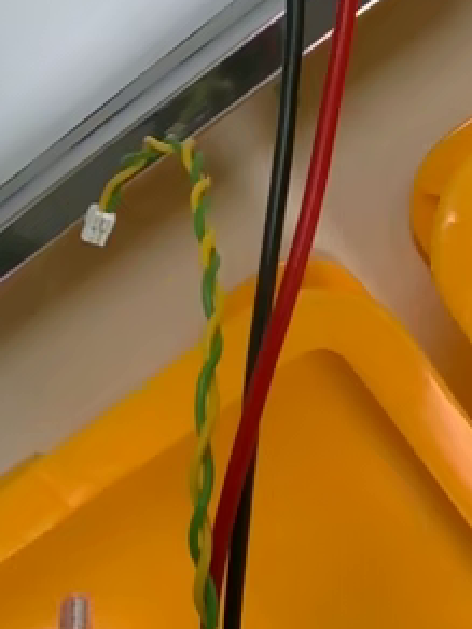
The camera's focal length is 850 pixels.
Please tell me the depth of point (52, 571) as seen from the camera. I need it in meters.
Somewhere near 0.289m.

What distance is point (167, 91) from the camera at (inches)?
I'd estimate 8.7in.

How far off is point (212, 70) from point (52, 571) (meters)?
About 0.176m.

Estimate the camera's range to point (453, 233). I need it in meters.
I'd estimate 0.187m.

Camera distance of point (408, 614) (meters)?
Depth: 0.289m.

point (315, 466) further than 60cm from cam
no

